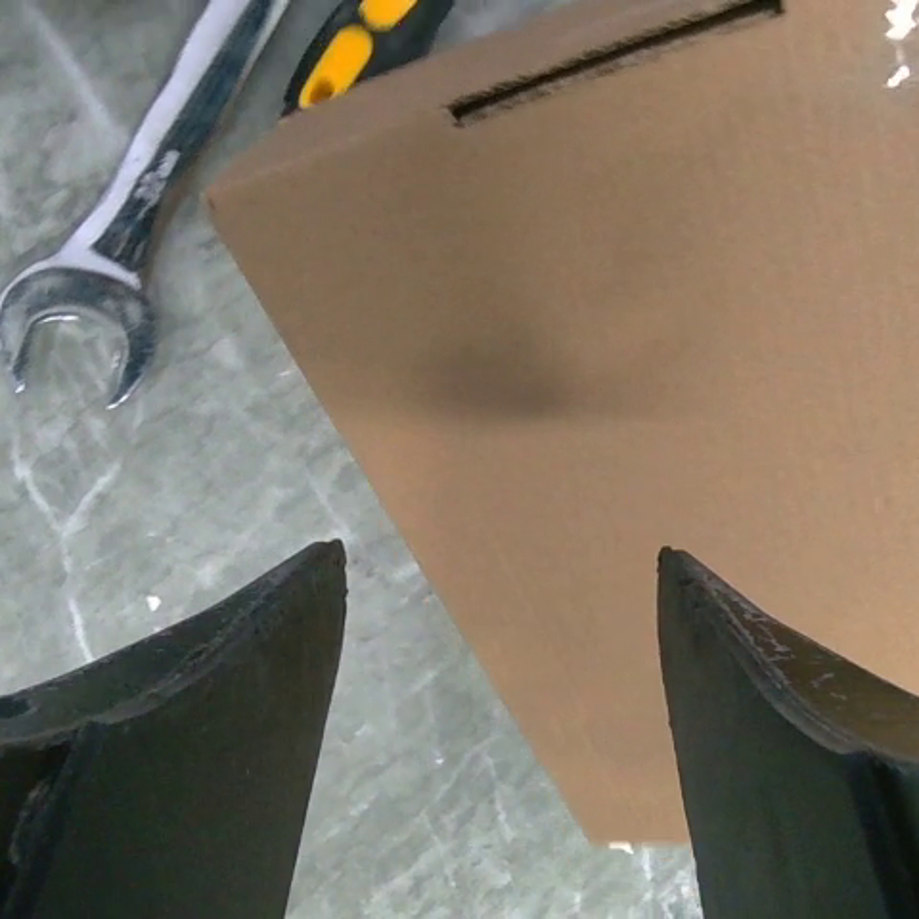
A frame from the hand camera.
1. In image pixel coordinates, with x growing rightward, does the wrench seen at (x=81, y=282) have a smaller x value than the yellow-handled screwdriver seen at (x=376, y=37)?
yes
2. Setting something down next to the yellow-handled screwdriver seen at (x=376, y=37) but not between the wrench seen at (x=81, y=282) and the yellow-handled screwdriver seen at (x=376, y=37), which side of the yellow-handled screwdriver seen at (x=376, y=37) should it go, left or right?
right
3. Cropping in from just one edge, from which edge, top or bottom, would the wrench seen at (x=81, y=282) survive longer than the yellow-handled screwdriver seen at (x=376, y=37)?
top
